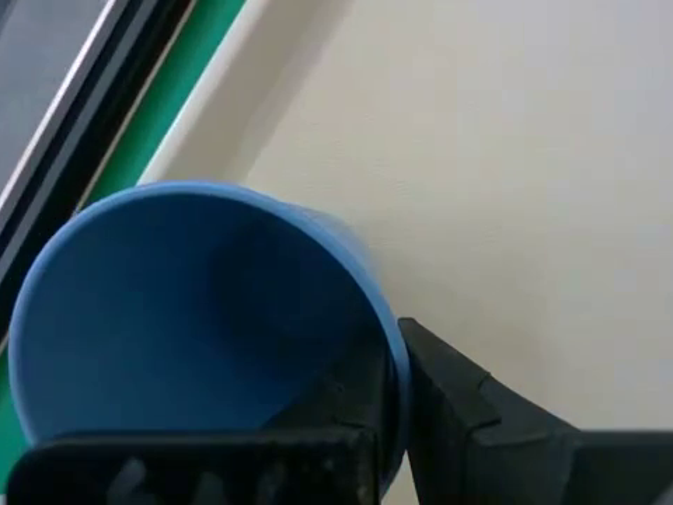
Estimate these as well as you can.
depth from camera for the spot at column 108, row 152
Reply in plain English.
Roughly 23.7 cm.

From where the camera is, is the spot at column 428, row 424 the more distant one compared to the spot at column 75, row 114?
No.

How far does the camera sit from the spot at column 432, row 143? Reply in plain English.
21.1 cm, roughly.

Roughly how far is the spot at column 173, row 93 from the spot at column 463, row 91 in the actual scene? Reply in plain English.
About 14.4 cm, straight-line.

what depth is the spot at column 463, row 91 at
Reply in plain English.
Roughly 21.0 cm from the viewpoint.

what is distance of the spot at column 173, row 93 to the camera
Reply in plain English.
Roughly 23.3 cm.

